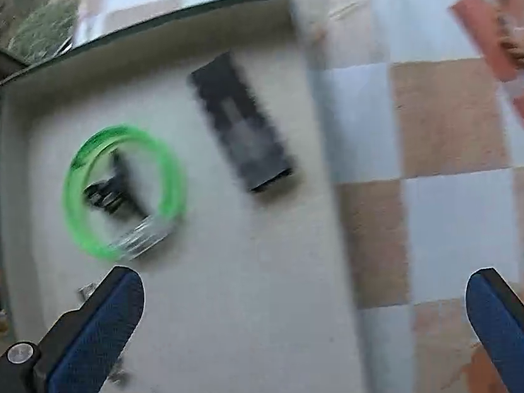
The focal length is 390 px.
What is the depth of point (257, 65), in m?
0.218
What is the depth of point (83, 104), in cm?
22.8
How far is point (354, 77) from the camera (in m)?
0.216
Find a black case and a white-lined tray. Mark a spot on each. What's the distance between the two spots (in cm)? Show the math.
Black case: at (241, 121), depth ≈ 20.6 cm
White-lined tray: at (236, 358), depth ≈ 18.9 cm
Offset in the image plane ≈ 12.8 cm
Depth offset = 20.6 - 18.9 = 1.7 cm
Total distance = sqrt(offset in the image plane^2 + depth offset^2) = sqrt(12.8^2 + 1.7^2) = 12.9 cm
